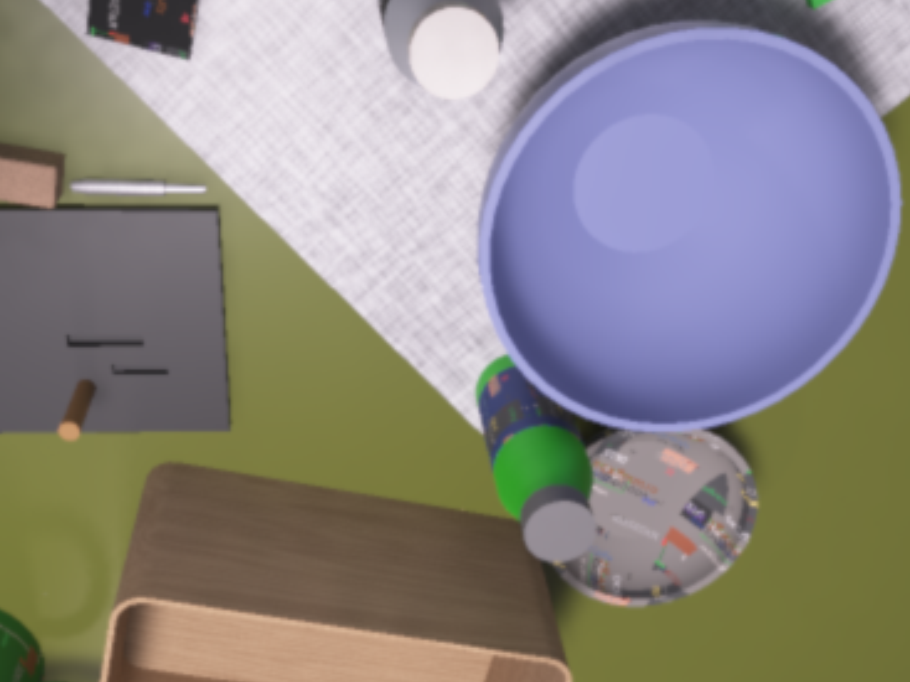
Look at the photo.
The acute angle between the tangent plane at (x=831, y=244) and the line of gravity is 22°.
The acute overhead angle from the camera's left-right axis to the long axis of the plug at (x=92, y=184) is 3°.
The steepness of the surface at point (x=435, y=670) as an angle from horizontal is 0°.
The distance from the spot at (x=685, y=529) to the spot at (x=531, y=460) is 6.7 inches.
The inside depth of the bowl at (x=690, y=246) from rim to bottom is 3.2 inches.
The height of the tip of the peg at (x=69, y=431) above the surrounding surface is 1.7 inches.
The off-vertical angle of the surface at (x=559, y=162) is 55°.
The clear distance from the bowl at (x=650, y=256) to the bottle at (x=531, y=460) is 0.5 inches.
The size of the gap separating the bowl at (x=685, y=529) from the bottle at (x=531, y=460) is 0.5 inches.
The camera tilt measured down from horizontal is 65°.
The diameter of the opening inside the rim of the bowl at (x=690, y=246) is 6.4 inches.
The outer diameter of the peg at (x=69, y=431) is 0.4 inches.
